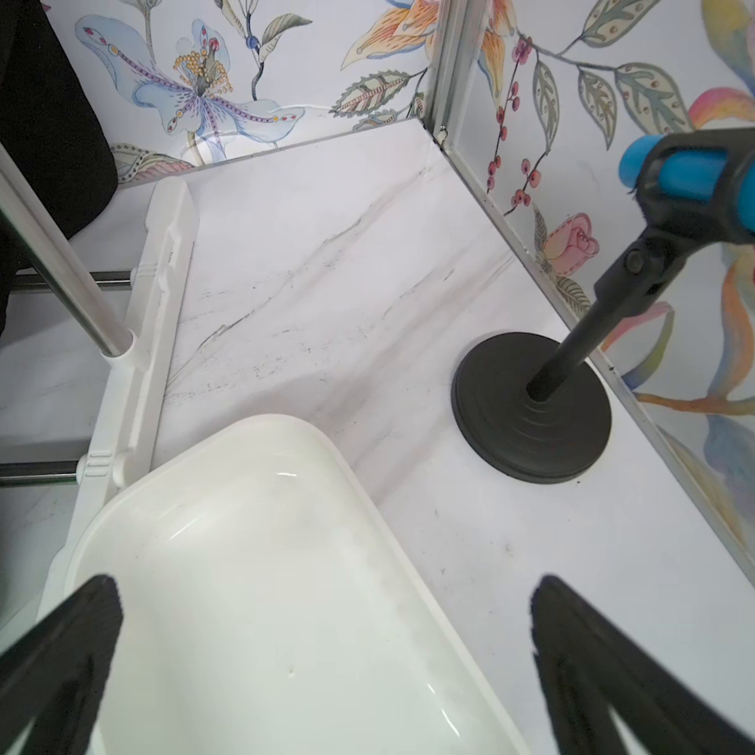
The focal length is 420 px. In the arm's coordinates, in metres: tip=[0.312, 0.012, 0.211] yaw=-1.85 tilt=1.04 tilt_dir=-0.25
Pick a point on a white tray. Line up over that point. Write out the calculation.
White tray: pixel (292, 646)
Spot straight below the gripper: (336, 635)
Gap right in the picture ~ -0.027 m
Gap up in the picture ~ -0.006 m
Picture right, in the arm's axes = (cos(yaw), sin(yaw)) = (cos(-1.85), sin(-1.85)) = (-0.276, -0.961)
Picture up, in the arm's axes = (-sin(yaw), cos(yaw)) = (0.961, -0.276)
Move = gap right * picture right + gap up * picture up = -0.027 * (-0.276, -0.961) + (-0.006) * (0.961, -0.276) = (0.002, 0.028) m
Goal = tip + move = (0.312, 0.012) + (0.002, 0.028) = (0.314, 0.040) m
Distance to move = sqrt(0.002**2 + 0.028**2) = 0.028 m
Lined up before the move (within 0.02 m)? 0.028 >= 0.02, so no
